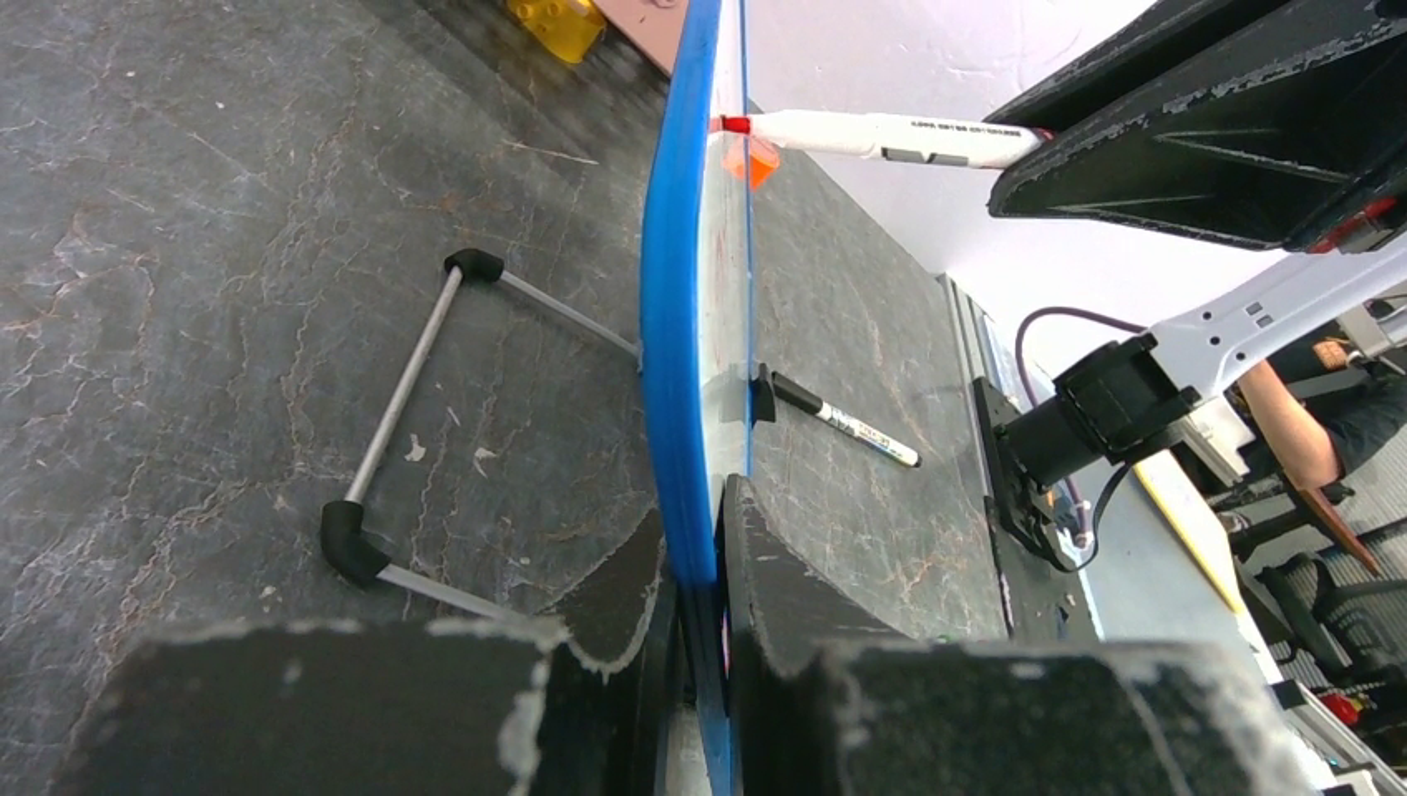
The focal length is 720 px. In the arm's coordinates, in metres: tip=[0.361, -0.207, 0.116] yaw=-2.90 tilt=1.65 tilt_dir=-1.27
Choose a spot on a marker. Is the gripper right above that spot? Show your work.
Marker: at (793, 393)
Spot straight below the gripper: (483, 677)
Error right in the picture ~ 0.145 m
Error up in the picture ~ 0.211 m
Picture right, in the arm's axes = (cos(yaw), sin(yaw)) = (cos(-2.90), sin(-2.90)) = (-0.971, -0.239)
Picture up, in the arm's axes = (-sin(yaw), cos(yaw)) = (0.239, -0.971)
Move = error right * picture right + error up * picture up = 0.145 * (-0.971, -0.239) + 0.211 * (0.239, -0.971) = (-0.090, -0.240) m
Target = tip + move = (0.361, -0.207) + (-0.090, -0.240) = (0.271, -0.447) m
Length of the move = sqrt((-0.090)**2 + (-0.240)**2) = 0.256 m
Lined up (within 0.02 m)? 0.256 >= 0.02, so no
